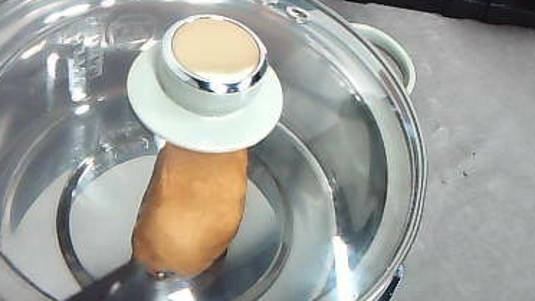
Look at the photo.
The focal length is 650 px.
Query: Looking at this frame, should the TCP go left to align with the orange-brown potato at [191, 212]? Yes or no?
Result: yes
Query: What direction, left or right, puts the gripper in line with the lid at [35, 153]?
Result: Left, no doubt.
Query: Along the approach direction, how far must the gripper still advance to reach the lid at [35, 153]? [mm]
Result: About 240 mm, forward only.
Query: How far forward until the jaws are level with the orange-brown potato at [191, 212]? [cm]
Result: That'd be 19.7 cm.
